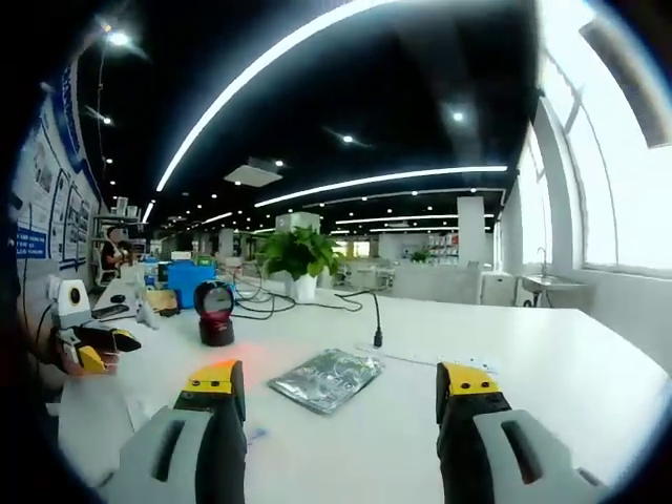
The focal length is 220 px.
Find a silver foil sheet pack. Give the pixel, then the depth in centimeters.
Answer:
[328, 374], 32.2 centimeters

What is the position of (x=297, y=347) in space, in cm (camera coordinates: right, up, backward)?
(-10.7, -18.3, -43.4)

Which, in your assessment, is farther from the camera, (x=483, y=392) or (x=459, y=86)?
(x=459, y=86)

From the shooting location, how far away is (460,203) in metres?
4.79

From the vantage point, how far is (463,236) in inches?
187.49

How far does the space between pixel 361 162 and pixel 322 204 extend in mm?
1855

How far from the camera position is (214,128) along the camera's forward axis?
8.297 feet

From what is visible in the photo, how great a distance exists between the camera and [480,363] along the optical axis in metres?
0.33

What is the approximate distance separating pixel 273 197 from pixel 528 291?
17.592ft

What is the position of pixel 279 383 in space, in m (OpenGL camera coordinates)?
(-0.102, -0.184, -0.282)

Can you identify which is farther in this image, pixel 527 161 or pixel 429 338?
pixel 527 161

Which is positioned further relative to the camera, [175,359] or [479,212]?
[479,212]

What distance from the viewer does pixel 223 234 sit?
5264 millimetres

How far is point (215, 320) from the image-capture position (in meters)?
0.39

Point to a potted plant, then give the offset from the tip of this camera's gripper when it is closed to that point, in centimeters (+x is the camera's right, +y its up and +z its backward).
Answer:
(299, 257), offset (-20.4, 6.2, -73.6)

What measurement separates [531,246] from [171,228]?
8675 mm

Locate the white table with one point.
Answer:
[546,378]

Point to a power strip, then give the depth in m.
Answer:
(420,357), 0.387 m

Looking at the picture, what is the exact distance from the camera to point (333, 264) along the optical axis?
3.038 feet

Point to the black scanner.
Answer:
(217,313)

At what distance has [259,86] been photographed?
6.183ft

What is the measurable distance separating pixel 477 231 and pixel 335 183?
3.45 metres

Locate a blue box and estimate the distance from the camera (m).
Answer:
[189, 278], 0.582 m
